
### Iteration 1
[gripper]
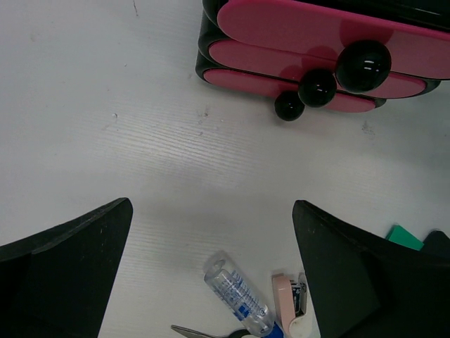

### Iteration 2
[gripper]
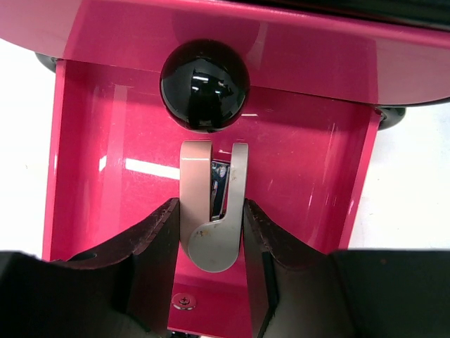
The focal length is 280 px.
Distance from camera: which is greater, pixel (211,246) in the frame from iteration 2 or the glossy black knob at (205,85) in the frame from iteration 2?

Pixel (211,246) in the frame from iteration 2

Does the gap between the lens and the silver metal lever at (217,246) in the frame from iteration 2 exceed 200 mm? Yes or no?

No


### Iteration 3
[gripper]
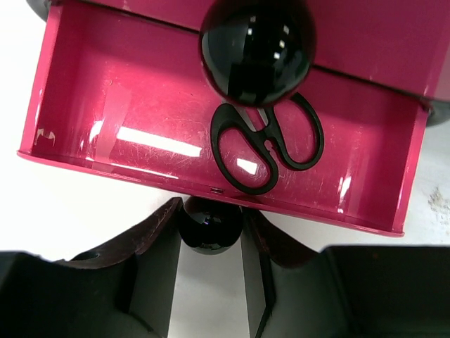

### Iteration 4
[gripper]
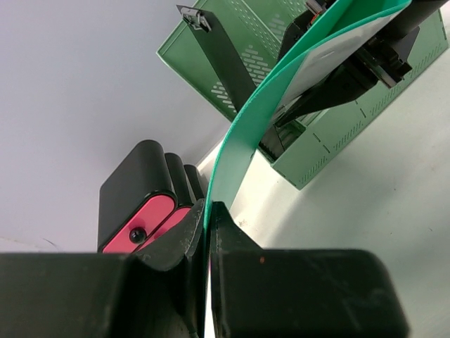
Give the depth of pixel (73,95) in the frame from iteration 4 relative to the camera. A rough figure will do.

586 mm

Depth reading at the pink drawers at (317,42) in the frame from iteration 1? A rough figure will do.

170 mm

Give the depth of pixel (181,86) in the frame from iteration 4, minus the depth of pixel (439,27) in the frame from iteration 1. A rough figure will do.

505 mm

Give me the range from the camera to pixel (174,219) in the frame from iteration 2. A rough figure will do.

127 mm

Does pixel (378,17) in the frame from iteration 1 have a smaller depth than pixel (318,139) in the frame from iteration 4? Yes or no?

Yes

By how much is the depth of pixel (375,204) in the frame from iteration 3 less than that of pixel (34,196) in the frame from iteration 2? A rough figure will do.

97 mm

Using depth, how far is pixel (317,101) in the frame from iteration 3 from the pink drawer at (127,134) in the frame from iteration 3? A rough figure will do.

104 mm

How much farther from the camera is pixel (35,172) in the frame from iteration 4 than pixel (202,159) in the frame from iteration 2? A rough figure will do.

515 mm

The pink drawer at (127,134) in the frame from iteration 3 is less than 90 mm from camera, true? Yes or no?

No

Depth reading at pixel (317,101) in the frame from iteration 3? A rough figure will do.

150 mm

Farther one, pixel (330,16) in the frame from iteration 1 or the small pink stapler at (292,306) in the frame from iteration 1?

The small pink stapler at (292,306) in the frame from iteration 1

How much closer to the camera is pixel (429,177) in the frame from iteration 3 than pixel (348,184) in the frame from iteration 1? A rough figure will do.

154 mm

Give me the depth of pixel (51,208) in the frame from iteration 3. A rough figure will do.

161 mm

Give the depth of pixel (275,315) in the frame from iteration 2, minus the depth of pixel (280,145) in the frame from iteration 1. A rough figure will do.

-248 mm

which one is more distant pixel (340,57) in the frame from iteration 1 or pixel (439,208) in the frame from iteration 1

Pixel (439,208) in the frame from iteration 1

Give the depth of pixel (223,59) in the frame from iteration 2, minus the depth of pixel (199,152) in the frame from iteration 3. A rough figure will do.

-63 mm

